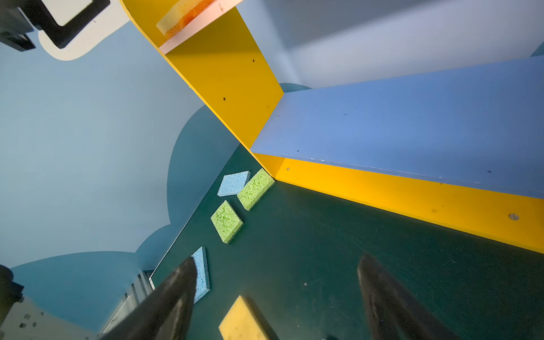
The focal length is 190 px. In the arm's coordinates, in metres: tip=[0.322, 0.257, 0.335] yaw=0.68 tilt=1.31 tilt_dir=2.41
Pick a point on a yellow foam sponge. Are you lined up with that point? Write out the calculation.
Yellow foam sponge: pixel (238, 327)
Spot straight below the gripper: (377, 331)
Offset right in the image ≈ -0.255 m
Offset up in the image ≈ 0.019 m
Image right, in the arm's axes = (cos(yaw), sin(yaw)) = (cos(0.68), sin(0.68)) = (0.778, 0.629)
Image up, in the arm's axes = (-sin(yaw), cos(yaw)) = (-0.629, 0.778)
Move = offset right * image right + offset up * image up = -0.255 * (0.778, 0.629) + 0.019 * (-0.629, 0.778) = (-0.210, -0.146) m
Goal = tip + move = (0.322, 0.257) + (-0.210, -0.146) = (0.112, 0.111) m
Distance to move = sqrt((-0.210)^2 + (-0.146)^2) = 0.256 m
Lined up (within 0.02 m)? 0.256 >= 0.02, so no
